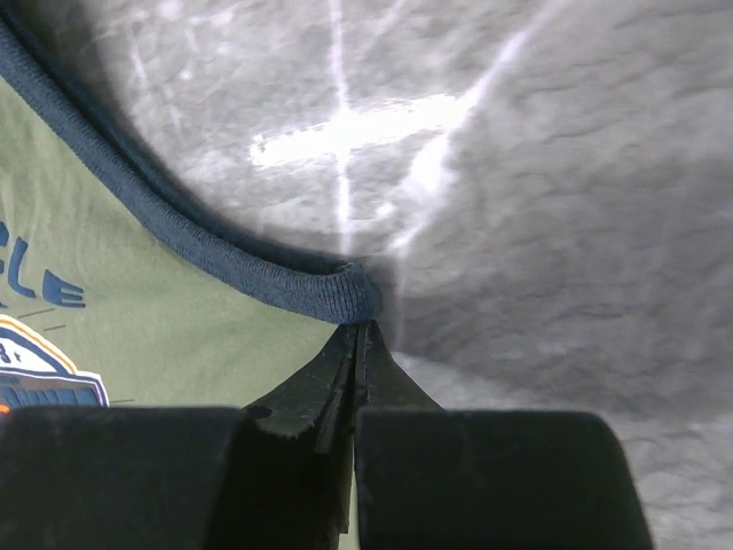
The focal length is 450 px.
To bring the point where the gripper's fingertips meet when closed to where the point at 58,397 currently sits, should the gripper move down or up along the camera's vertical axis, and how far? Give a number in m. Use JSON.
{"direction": "down", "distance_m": 0.048}

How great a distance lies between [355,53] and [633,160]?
2.99 inches

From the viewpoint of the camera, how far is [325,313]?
5.69 inches

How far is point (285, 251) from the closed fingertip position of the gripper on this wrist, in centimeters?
3.6

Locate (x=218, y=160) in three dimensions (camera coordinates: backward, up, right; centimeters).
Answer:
(-15.1, 3.8, -5.3)

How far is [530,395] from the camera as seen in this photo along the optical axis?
0.137 m

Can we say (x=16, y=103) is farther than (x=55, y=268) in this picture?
No

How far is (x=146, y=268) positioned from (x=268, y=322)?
57 mm

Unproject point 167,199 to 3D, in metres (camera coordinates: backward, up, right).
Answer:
(-0.164, 0.027, -0.076)

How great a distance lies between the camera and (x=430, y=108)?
119mm

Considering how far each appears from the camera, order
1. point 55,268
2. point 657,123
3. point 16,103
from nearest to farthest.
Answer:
1. point 657,123
2. point 16,103
3. point 55,268

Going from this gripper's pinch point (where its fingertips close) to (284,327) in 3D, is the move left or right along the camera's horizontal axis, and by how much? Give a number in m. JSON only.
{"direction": "left", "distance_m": 0.028}

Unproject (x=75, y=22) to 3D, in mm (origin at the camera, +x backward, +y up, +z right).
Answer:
(-153, 86, -104)

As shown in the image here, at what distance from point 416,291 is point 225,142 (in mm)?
79

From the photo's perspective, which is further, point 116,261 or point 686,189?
point 116,261

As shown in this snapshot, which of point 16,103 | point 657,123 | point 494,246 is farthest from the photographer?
point 16,103

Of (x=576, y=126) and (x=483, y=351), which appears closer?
(x=576, y=126)

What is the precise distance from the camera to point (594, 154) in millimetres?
108

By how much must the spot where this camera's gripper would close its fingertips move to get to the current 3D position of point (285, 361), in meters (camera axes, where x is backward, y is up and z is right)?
(-0.018, -0.015, -0.028)

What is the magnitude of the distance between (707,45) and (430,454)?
10.9 cm

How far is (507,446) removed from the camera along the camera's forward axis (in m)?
0.032

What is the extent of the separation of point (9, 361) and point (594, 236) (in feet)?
0.957

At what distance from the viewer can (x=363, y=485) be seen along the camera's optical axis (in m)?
0.030

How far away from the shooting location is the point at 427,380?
14.9 centimetres

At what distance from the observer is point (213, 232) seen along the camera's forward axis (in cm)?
16.2

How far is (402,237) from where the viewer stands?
135mm
